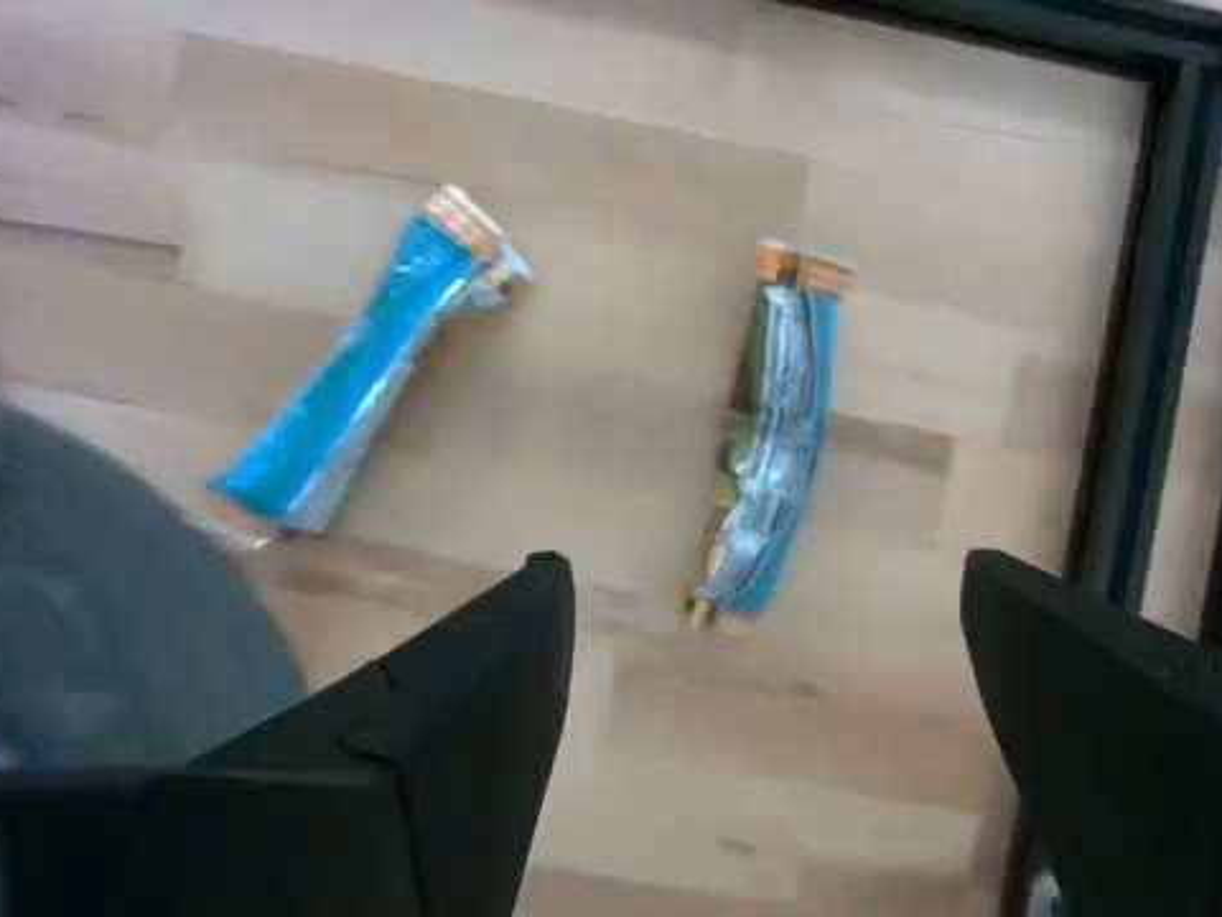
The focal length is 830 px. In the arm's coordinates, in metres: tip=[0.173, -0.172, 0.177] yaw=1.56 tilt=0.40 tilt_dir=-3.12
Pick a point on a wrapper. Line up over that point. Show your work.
Wrapper: pixel (456, 268)
Where the gripper would land: (751, 529)
Gap right in the picture ~ -0.095 m
Gap up in the picture ~ 0.085 m
Picture right, in the arm's axes = (cos(yaw), sin(yaw)) = (cos(1.56), sin(1.56)) = (0.011, 1.000)
Picture up, in the arm's axes = (-sin(yaw), cos(yaw)) = (-1.000, 0.011)
Move = gap right * picture right + gap up * picture up = -0.095 * (0.011, 1.000) + 0.085 * (-1.000, 0.011) = (-0.086, -0.094) m
New position = tip + move = (0.173, -0.172) + (-0.086, -0.094) = (0.087, -0.266) m
Distance to move = sqrt((-0.086)**2 + (-0.094)**2) = 0.127 m
Lined up to begin with (within 0.02 m)? 0.127 >= 0.02, so no
